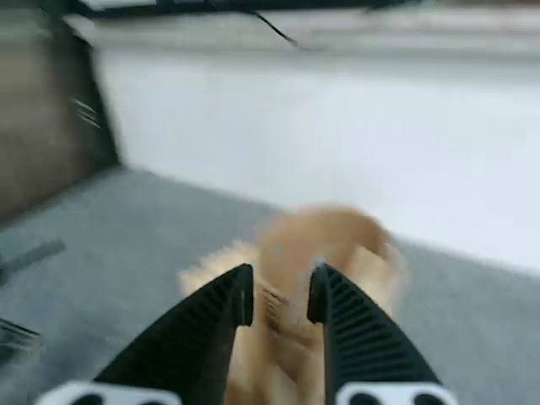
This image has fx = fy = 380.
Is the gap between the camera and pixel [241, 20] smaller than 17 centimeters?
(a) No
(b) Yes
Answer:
a
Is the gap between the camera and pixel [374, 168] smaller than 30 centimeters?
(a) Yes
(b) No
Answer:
b
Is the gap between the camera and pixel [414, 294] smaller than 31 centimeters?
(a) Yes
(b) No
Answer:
b
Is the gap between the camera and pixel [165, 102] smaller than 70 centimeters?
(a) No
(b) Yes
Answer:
b
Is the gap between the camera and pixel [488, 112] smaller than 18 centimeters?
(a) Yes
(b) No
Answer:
b
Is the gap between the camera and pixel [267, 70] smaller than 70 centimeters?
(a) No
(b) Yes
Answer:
b
